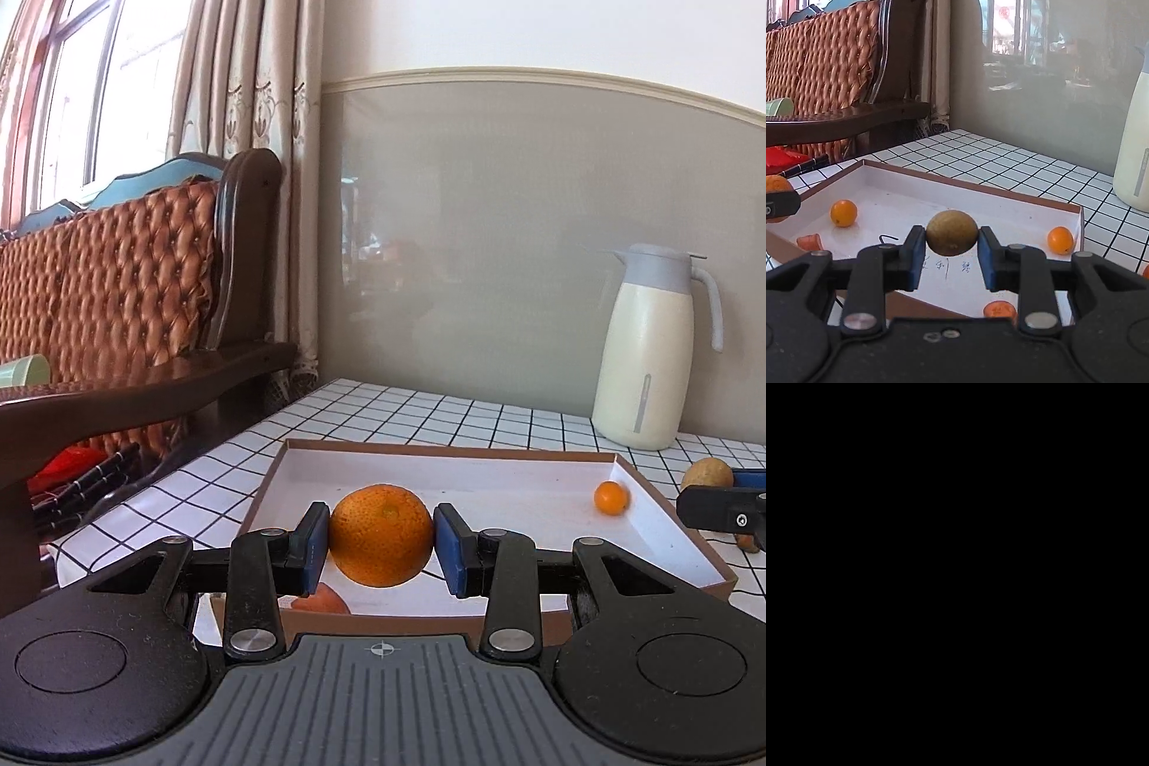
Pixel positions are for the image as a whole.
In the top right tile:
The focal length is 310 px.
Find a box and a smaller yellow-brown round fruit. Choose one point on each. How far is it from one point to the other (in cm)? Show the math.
Box: at (943, 185), depth ≈ 42.8 cm
Smaller yellow-brown round fruit: at (952, 232), depth ≈ 13.5 cm
Offset across the image ≈ 1.2 cm
Depth offset = 42.8 − 13.5 = 29.3 cm
Distance = √(offset across the image² + depth offset²) = √(1.2² + 29.3²) = 29.3 cm
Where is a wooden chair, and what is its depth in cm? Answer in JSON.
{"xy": [827, 74], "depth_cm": 85.7}
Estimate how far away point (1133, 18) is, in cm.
47.4
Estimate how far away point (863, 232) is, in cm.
37.0
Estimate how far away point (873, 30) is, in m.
0.72
